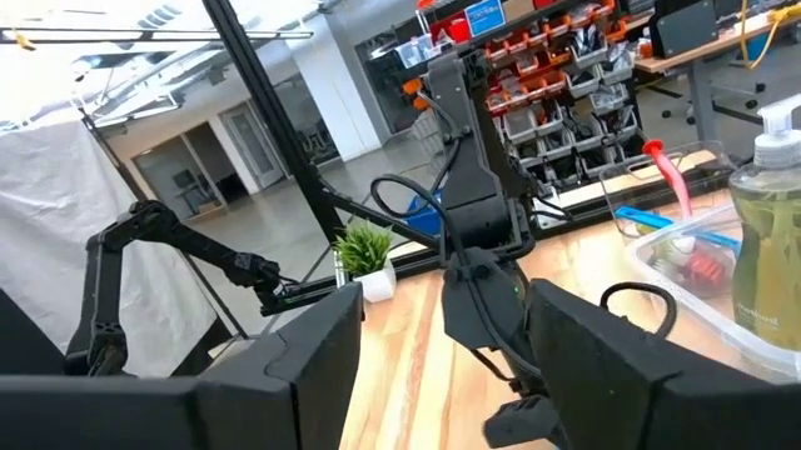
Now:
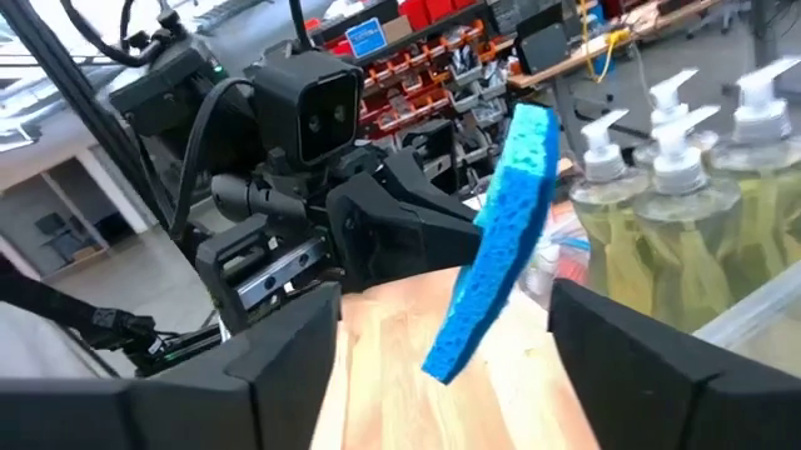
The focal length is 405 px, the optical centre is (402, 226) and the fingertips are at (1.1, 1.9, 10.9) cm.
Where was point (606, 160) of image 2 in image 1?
[784, 145]
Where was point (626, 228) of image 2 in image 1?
[792, 221]
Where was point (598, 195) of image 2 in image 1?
[766, 183]
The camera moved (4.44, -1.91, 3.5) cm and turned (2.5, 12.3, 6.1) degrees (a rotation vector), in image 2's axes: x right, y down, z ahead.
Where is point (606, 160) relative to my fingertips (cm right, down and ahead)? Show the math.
Same point in image 1: (784, 145)
Lens distortion: small, but there's too little parallax to triangulate reliably
Depth by eye ≈ 31.3 cm
Right of the camera = (x − centre x) × depth / focal length = (606 − 402) × 31.3 / 405 = 15.8 cm
Down from the camera = (y − centre y) × depth / focal length = (160 − 226) × 31.3 / 405 = -5.1 cm
Offset = (right, down, depth) − fingertips = (15.8, -5.1, 31.3) − (1.1, 1.9, 10.9) = (14.7, -7.0, 20.4) cm
Between the fingers? no
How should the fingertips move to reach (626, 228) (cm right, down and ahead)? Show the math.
Same point in image 1: (792, 221)
Lens distortion: small, but there's too little parallax to triangulate reliably
Depth by eye ≈ 31.4 cm
Right of the camera ≈ 17.6 cm
Down from the camera ≈ 0.1 cm
Offset = (right, down, depth) − fingertips = (17.6, 0.1, 31.4) − (1.1, 1.9, 10.9) = (16.5, -1.8, 20.5) cm
Between the fingers? no
